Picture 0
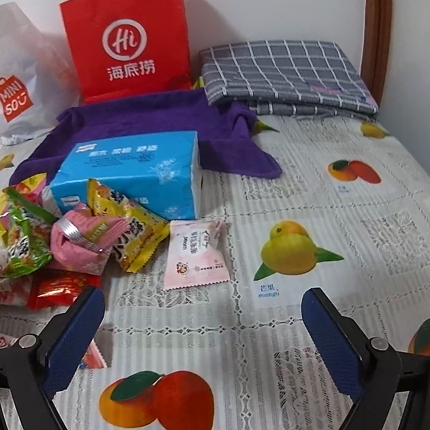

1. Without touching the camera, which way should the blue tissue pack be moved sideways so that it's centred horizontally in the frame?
Right
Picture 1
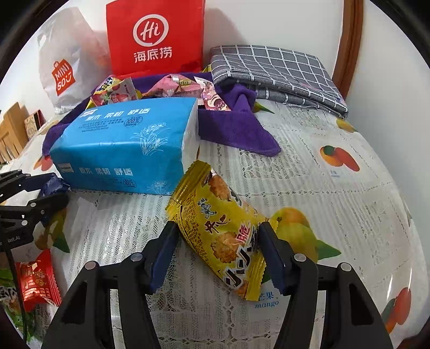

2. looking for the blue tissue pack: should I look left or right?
Left
